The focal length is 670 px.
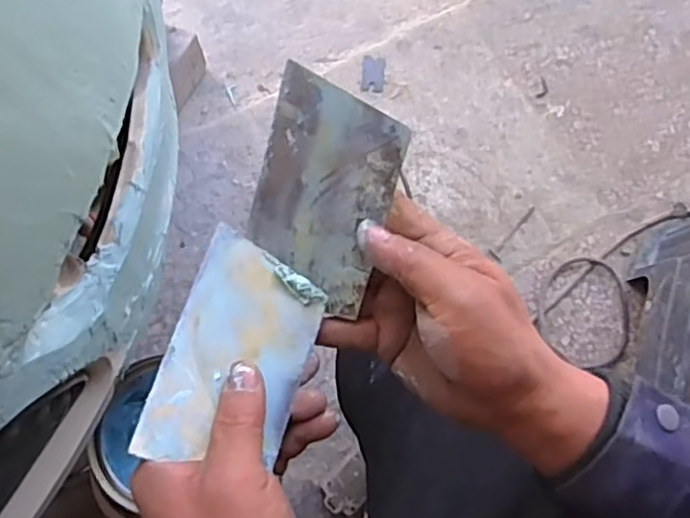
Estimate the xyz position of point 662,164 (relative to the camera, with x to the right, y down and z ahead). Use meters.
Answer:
(0.453, -0.135, 0.979)

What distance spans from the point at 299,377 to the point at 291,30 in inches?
29.21

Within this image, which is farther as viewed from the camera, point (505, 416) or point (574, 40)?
point (574, 40)

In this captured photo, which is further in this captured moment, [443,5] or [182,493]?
[443,5]

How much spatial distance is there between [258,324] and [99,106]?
0.171 m

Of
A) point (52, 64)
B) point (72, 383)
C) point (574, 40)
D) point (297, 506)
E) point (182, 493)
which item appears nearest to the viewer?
point (182, 493)

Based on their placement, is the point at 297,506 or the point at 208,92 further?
the point at 208,92

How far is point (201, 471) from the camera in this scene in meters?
0.325

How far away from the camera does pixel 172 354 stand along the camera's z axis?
0.355m

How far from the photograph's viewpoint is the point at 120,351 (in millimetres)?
528

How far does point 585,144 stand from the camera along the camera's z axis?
0.978m

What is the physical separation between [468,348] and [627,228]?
0.681m

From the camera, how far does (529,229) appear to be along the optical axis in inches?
36.80

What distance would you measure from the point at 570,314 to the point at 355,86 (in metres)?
0.433

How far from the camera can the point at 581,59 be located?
1.015 metres

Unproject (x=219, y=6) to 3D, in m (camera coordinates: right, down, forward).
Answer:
(-0.187, -0.375, 0.998)

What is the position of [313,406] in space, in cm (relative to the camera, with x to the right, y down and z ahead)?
(-1.7, 8.1, 36.9)

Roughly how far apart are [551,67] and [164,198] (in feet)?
2.208

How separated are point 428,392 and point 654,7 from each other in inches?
35.44

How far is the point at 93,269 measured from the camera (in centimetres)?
47.0

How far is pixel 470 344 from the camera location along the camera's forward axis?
0.346 m

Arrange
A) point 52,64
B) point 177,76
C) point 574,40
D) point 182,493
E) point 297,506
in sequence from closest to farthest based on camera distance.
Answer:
point 182,493, point 52,64, point 297,506, point 177,76, point 574,40

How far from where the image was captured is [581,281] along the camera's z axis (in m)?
0.920
